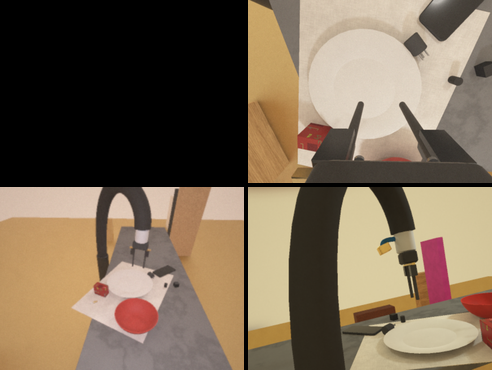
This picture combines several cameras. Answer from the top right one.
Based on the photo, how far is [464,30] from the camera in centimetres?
21.8

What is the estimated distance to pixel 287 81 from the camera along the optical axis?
109.9cm

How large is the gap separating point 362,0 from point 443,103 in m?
0.282

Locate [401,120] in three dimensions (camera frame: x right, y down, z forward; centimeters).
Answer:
(7.9, 7.1, 27.0)

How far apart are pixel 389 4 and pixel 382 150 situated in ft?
1.159

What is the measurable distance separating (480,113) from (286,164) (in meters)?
1.889

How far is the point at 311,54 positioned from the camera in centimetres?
25.7

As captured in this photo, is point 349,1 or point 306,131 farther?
point 306,131

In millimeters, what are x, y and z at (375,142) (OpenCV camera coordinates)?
(16, 142, 311)

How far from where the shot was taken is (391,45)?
0.225m

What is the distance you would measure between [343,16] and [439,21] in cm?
18.8

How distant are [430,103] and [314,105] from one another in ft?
0.925

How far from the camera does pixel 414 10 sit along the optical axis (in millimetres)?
216

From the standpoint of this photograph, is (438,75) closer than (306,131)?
Yes

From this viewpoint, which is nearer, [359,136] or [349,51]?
[349,51]

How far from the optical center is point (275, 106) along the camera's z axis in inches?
46.99

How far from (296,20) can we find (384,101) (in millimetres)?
259

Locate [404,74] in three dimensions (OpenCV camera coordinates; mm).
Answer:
(76, -36, 241)

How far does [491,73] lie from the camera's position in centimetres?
21.5

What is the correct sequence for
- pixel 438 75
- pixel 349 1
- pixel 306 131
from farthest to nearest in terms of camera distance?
1. pixel 306 131
2. pixel 438 75
3. pixel 349 1

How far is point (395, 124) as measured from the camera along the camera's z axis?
0.275 meters

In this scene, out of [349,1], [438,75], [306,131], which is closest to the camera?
[349,1]

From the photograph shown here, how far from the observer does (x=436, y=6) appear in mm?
204
